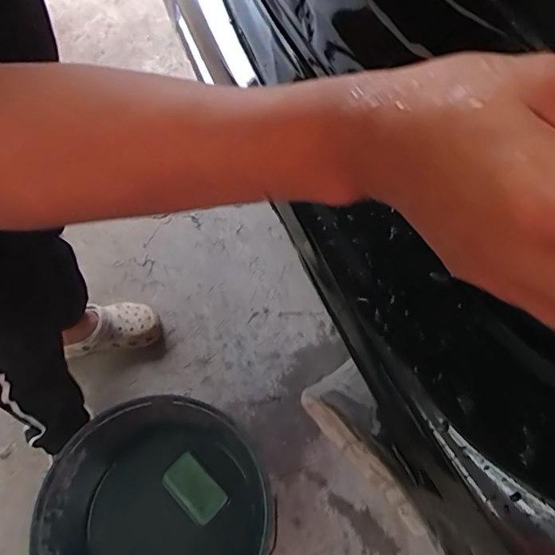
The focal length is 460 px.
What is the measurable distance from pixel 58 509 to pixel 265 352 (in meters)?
0.52

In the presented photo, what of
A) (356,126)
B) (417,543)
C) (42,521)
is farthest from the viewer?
(417,543)

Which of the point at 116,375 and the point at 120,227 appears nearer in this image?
the point at 116,375

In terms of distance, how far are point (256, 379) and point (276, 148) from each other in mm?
867

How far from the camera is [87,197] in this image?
9.25 inches

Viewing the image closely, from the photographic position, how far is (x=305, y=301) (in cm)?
113.1

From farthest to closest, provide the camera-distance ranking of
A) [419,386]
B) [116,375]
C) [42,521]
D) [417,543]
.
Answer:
1. [116,375]
2. [417,543]
3. [42,521]
4. [419,386]

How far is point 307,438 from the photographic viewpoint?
3.179 feet

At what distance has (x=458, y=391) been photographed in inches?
12.64

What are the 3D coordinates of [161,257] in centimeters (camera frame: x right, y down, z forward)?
(-29.5, -5.2, 117.5)

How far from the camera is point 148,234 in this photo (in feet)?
3.94

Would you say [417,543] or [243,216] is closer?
[417,543]

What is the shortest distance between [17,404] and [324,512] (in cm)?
58.6

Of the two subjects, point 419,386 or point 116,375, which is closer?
point 419,386

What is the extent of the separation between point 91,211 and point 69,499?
23.44 inches

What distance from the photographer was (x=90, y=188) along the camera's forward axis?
0.756 feet

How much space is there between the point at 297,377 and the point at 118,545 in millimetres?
473

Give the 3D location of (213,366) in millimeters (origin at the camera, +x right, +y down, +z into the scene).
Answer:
(-144, 200, 1036)

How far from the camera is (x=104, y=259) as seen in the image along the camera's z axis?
3.826 ft

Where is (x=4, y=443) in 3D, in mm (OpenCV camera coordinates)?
(-559, 341, 946)

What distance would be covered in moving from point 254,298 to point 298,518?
1.606 feet

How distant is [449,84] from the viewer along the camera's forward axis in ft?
0.55

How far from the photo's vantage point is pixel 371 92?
18.7 cm
